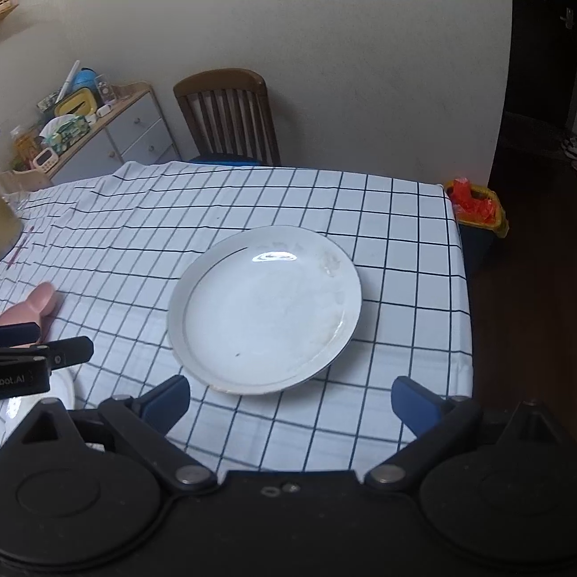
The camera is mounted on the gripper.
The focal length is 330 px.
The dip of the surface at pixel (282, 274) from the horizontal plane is 15 degrees.
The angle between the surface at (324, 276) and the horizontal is 33 degrees.
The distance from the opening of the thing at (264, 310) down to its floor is 0.03 m.
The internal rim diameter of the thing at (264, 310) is 0.19 m.
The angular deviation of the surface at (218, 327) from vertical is 74 degrees.
